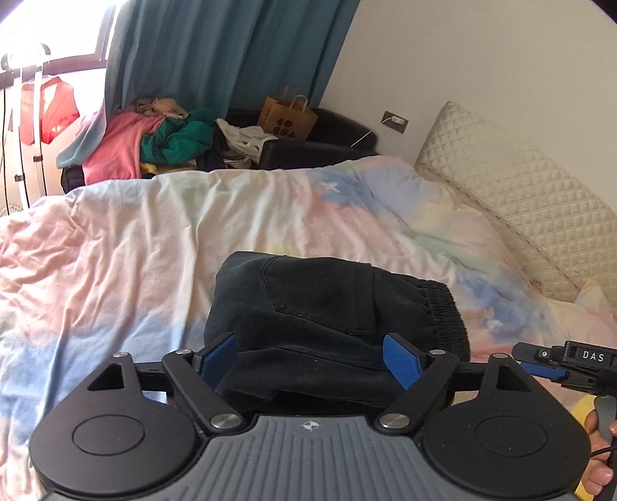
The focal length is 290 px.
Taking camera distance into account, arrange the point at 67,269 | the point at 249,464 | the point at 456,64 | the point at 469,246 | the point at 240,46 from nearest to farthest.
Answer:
the point at 249,464 → the point at 67,269 → the point at 469,246 → the point at 456,64 → the point at 240,46

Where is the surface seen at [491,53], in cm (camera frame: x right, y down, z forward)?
(80.1, -96.2, 82.0)

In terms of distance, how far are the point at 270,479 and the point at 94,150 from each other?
136.4 centimetres

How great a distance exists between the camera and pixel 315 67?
1570mm

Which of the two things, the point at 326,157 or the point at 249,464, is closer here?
the point at 249,464

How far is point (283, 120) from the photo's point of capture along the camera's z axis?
1.47m

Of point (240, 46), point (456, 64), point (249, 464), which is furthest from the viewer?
point (240, 46)

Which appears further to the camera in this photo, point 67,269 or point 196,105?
point 196,105

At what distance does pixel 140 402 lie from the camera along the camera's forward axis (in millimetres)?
62

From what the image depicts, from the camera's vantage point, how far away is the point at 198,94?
1295 millimetres

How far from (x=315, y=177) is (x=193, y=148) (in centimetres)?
55.0

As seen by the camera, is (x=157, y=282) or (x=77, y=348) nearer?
(x=77, y=348)

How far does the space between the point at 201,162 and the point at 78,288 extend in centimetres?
88.9

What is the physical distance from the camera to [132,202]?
490 mm

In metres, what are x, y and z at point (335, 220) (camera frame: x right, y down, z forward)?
(0.058, -0.119, 0.703)

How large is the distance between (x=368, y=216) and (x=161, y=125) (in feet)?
3.09

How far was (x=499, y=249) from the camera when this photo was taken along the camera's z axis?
0.70m

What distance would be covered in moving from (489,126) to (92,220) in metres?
1.33

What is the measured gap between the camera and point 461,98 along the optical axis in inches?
40.29

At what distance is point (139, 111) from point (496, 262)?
5.151 ft

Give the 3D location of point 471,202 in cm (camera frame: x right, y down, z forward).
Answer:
(63.8, -26.6, 101.0)

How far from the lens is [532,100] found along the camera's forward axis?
2.477 ft

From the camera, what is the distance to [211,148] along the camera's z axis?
1.11 metres
